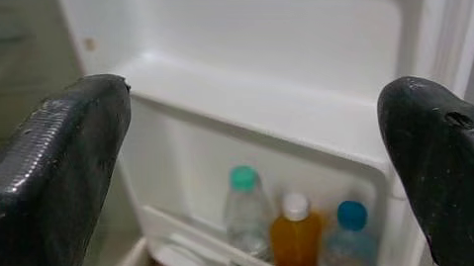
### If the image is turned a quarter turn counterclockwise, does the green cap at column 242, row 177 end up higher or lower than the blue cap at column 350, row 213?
lower

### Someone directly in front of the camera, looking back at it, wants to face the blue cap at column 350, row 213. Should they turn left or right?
left

